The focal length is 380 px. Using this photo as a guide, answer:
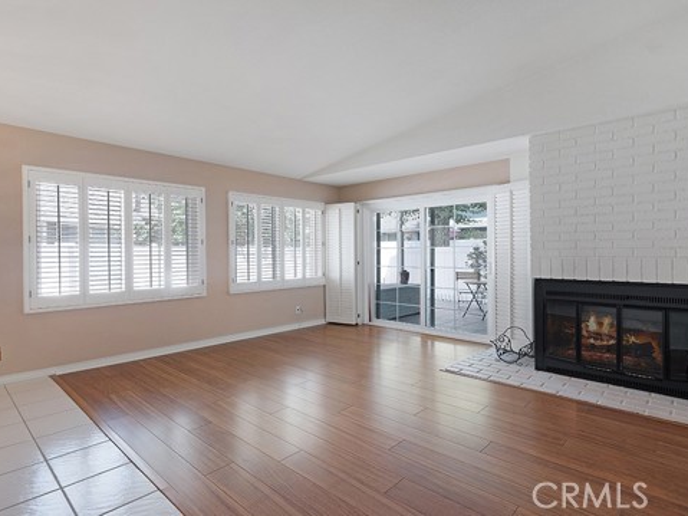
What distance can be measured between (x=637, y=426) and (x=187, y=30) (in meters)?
4.01

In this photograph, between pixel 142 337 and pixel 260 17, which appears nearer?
pixel 260 17

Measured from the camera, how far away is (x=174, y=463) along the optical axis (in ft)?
6.79

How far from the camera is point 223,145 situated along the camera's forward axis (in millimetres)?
4219

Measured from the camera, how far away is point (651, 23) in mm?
3197

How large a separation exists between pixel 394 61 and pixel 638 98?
6.55 ft

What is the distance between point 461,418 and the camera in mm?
2717

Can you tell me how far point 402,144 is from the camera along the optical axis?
4550 millimetres

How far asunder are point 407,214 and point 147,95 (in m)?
3.81

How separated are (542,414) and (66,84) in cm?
431

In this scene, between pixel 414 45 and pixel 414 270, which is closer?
pixel 414 45

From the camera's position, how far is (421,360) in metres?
4.15

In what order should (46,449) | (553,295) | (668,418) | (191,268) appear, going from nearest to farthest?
(46,449) < (668,418) < (553,295) < (191,268)

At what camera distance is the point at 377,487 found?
191cm

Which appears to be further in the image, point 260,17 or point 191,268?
point 191,268

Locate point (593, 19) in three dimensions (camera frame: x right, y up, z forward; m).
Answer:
(1.91, 1.83, 3.07)

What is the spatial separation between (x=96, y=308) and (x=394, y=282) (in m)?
3.99

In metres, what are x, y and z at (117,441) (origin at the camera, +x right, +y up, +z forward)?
(-1.43, -1.15, 2.28)

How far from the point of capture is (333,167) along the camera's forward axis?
17.5 ft

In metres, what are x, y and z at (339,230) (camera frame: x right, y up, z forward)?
(-0.09, 0.44, 6.13)

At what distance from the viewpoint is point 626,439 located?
2494mm

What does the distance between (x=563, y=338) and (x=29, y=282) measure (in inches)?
197

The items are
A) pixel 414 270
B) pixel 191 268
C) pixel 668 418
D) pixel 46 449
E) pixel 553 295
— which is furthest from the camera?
pixel 414 270
